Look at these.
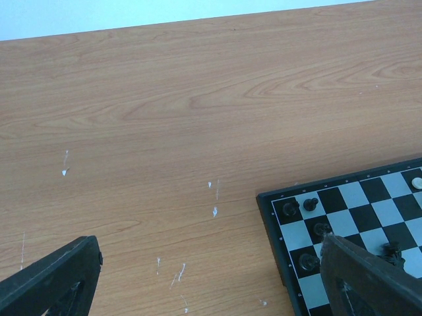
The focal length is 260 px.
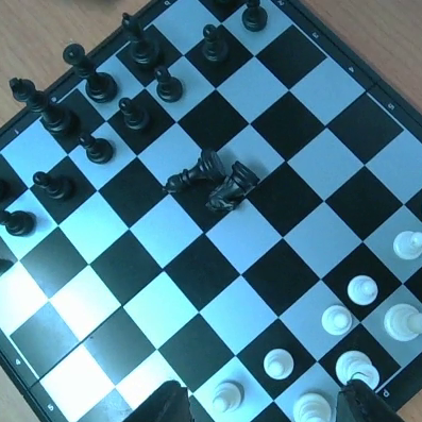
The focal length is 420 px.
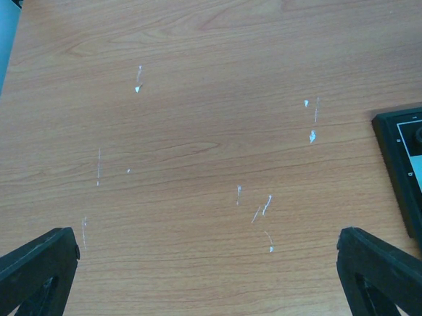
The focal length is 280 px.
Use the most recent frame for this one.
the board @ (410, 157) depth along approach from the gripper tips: 15 cm.
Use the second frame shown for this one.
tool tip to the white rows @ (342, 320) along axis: 11 cm.
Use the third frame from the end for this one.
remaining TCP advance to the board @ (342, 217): 20 cm.
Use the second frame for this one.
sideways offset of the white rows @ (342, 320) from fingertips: 4 cm right.
